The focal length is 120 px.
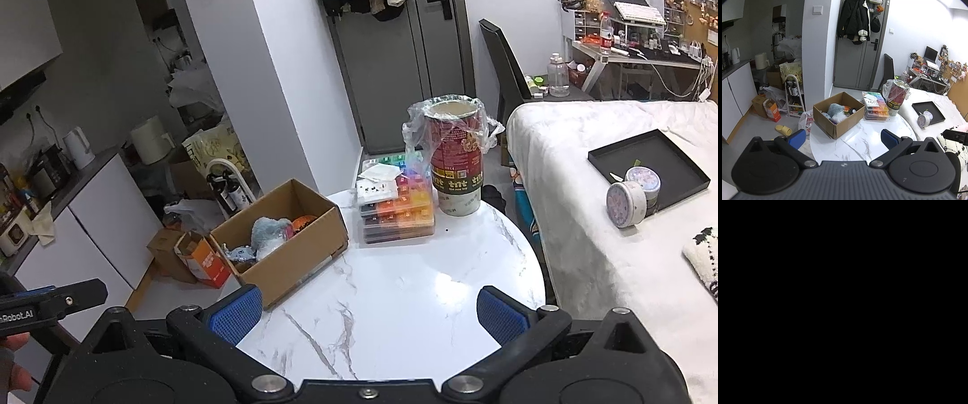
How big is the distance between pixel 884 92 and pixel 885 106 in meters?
0.080

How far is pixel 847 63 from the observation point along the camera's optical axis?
196.7 centimetres

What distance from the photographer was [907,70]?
6.118 ft

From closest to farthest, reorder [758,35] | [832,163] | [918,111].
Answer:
[832,163] < [918,111] < [758,35]

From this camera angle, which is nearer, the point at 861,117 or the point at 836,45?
the point at 861,117

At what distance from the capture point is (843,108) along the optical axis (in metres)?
0.543

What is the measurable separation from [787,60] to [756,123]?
3.537 ft

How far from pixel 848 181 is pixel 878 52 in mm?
2055

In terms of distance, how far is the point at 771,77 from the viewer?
145.5 centimetres

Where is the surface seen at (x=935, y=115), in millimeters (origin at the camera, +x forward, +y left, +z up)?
(1077, -1147, -153)

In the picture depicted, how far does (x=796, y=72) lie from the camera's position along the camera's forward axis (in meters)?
1.121

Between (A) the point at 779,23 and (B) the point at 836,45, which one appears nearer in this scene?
(B) the point at 836,45

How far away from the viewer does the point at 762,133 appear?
3.767 ft

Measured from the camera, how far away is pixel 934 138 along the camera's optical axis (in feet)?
2.713

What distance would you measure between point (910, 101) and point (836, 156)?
1248 mm

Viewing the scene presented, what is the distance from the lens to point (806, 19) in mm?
780

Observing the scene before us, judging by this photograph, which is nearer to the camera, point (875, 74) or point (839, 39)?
point (839, 39)

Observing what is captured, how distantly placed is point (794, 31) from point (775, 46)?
0.680m

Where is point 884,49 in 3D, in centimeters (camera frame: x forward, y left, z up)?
(175.5, -70.5, 93.2)

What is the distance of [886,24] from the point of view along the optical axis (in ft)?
4.780

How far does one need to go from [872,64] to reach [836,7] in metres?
1.189

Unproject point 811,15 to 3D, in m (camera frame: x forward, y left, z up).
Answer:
(0.762, 0.281, 0.766)

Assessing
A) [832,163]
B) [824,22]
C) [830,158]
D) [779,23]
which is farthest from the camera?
[779,23]
